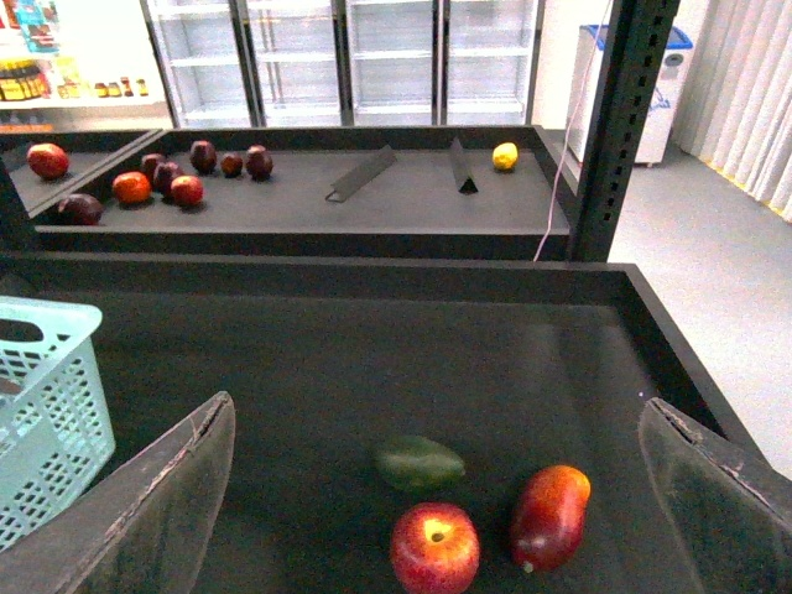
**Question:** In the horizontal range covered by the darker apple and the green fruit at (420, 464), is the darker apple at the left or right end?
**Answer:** right

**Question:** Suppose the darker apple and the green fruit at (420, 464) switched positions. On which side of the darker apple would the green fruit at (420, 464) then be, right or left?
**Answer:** right

